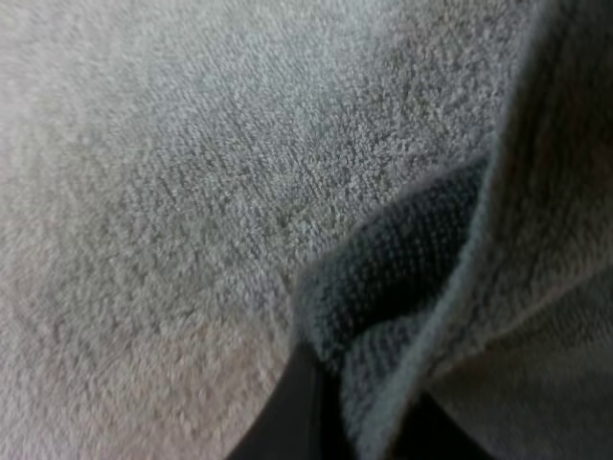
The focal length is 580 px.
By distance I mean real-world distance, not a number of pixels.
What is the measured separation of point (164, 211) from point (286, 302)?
0.196 feet

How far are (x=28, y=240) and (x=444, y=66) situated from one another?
0.175 m

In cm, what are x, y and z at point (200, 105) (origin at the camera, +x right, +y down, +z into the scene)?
(-4.6, -5.2, 22.5)

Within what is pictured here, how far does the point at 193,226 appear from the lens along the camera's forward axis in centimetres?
22.8

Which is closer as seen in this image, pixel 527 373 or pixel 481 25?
pixel 527 373

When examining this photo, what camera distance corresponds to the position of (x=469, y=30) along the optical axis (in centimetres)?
21.4

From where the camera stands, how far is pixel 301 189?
0.223 m

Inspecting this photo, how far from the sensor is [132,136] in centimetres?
22.9

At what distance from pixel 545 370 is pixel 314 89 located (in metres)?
0.127

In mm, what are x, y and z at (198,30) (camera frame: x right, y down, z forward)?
(-46, -80, 225)

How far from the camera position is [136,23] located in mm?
227

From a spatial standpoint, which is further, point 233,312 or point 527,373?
point 233,312

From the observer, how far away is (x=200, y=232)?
227mm

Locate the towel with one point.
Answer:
(450, 306)

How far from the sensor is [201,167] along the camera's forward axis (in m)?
0.226

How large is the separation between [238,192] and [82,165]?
0.206ft

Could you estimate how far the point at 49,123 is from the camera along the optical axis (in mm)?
232
